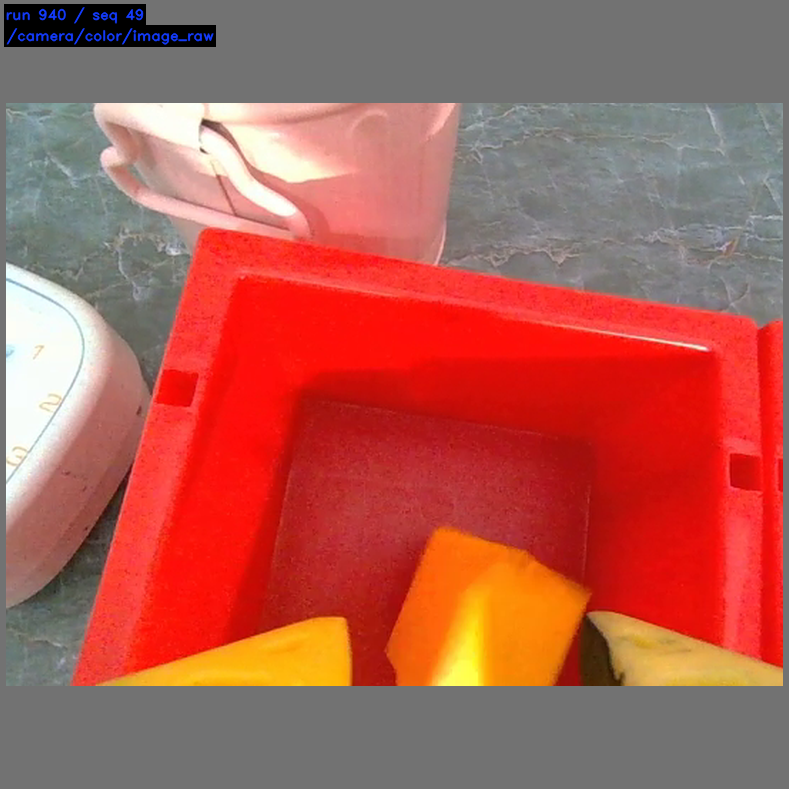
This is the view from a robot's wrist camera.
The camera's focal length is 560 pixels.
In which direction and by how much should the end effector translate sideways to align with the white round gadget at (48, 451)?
Left: 100 millimetres.
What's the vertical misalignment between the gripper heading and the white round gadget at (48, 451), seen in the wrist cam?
Up: 10 millimetres.
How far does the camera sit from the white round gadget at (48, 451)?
~135 millimetres.
